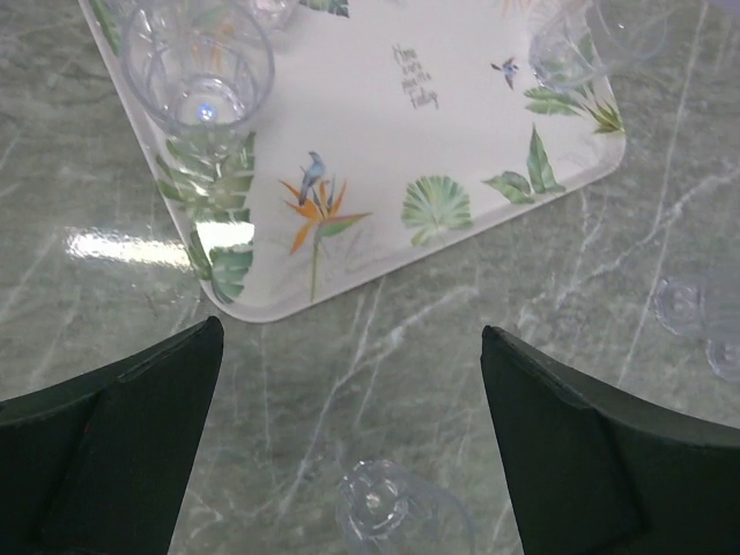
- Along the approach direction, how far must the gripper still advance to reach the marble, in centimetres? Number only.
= 9.9
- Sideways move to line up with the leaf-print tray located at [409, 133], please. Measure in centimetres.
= 3.8 right
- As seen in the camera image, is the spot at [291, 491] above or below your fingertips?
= below
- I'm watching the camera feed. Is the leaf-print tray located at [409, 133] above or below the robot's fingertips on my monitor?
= above
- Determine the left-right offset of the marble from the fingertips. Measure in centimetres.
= 0.4 right
